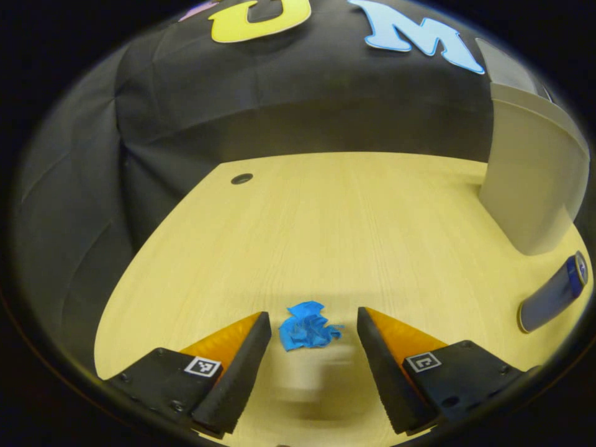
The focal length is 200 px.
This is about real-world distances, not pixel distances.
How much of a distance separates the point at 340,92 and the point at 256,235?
454 millimetres

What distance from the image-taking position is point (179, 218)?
1.159ft

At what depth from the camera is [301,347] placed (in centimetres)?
14.8

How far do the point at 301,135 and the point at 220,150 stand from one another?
0.274 meters

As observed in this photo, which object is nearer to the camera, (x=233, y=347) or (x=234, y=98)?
(x=233, y=347)

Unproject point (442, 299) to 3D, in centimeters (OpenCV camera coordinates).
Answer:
(15.4, 9.2, 15.7)

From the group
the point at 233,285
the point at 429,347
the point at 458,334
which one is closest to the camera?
the point at 429,347

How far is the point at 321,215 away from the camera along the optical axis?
0.298 metres

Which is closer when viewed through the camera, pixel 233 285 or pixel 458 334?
pixel 458 334

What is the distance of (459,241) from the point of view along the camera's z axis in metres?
0.212

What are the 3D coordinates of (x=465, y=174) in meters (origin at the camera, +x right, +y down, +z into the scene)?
(0.421, -0.146, 0.355)

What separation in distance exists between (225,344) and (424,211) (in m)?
0.323

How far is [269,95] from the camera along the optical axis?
433 mm

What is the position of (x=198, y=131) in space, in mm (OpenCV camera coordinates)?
(-333, -345, 533)

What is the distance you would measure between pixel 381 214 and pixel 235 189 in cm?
29.7

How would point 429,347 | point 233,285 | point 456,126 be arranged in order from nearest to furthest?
point 429,347 → point 233,285 → point 456,126

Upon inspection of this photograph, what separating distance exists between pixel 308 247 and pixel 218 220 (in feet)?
0.577

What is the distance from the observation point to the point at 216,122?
507mm

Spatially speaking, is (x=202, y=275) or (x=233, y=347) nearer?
(x=233, y=347)

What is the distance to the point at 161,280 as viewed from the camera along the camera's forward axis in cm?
23.1

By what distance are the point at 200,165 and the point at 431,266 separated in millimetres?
730

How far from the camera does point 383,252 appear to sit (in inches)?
8.82

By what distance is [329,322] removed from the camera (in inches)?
6.53
